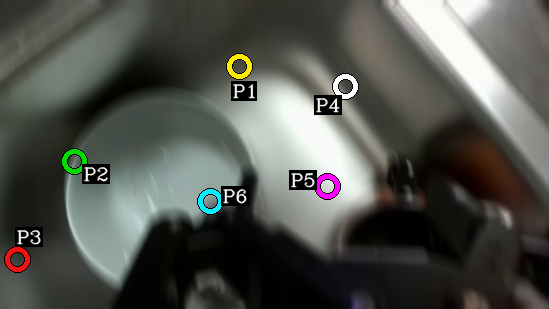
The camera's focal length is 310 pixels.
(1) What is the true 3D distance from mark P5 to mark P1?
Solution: approx. 16 centimeters
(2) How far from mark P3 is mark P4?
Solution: approx. 35 centimeters
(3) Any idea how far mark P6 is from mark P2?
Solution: approx. 13 centimeters
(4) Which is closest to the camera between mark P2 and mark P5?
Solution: mark P2
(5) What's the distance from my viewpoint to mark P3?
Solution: approx. 28 centimeters
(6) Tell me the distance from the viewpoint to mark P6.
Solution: approx. 34 centimeters
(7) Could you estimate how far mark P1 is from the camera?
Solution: approx. 35 centimeters
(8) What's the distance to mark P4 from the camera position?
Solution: approx. 34 centimeters
